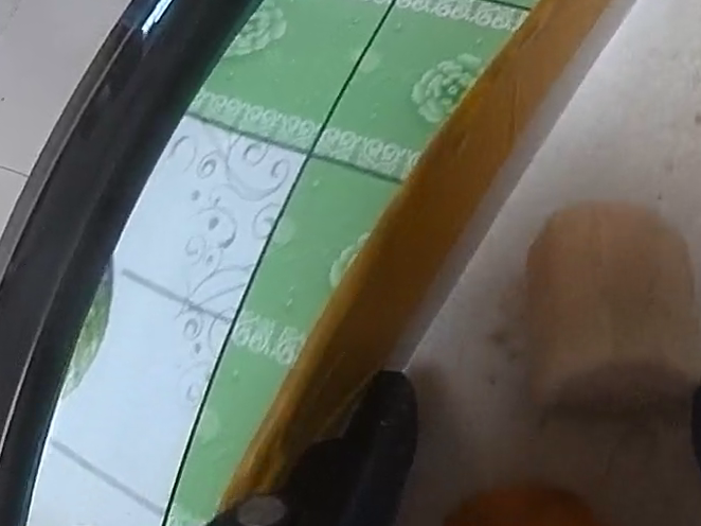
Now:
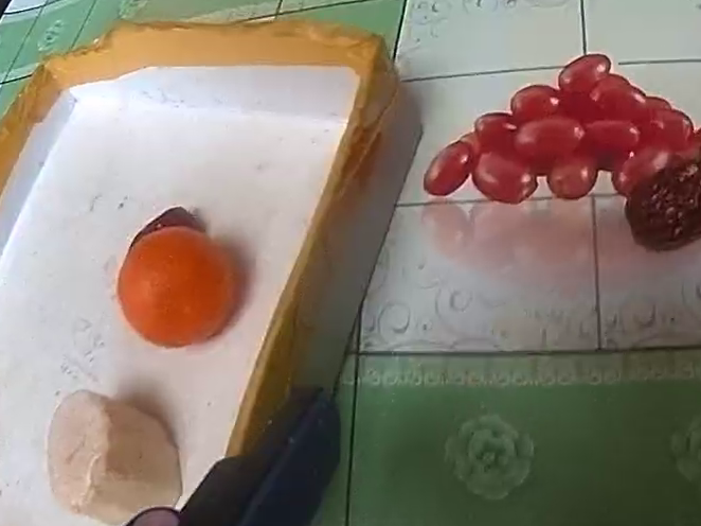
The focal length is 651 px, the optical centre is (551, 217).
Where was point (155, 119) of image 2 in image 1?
out of view
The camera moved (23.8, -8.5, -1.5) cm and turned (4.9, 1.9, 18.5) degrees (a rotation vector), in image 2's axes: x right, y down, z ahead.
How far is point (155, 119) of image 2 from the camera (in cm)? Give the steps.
In image 1: out of view, so can't triangulate
Depth ~ 22.4 cm
